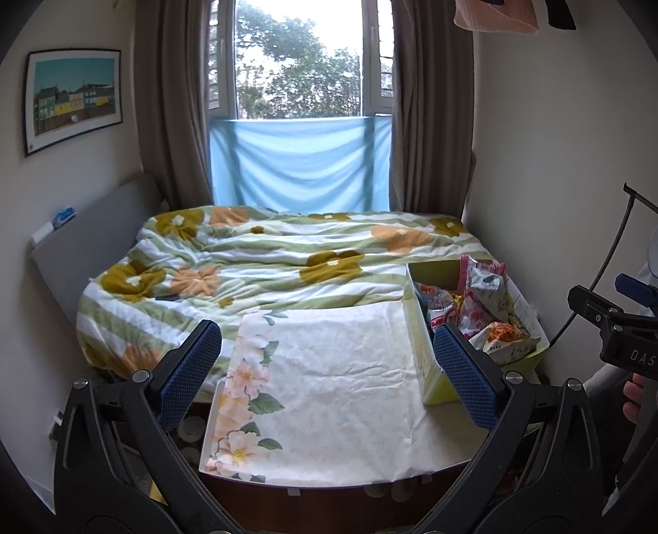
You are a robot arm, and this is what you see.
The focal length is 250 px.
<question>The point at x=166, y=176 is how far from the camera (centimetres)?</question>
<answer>The depth is 152.5cm.</answer>
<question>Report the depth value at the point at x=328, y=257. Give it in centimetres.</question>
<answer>About 123.7cm.</answer>
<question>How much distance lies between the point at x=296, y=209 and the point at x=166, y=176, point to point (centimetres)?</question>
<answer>I get 105.3cm.</answer>
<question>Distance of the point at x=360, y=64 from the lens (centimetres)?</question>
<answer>Depth: 142.9cm.</answer>
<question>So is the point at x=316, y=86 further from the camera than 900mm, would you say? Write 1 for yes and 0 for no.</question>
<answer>1</answer>
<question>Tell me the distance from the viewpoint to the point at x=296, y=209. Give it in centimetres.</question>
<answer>Somewhere near 193.6cm.</answer>
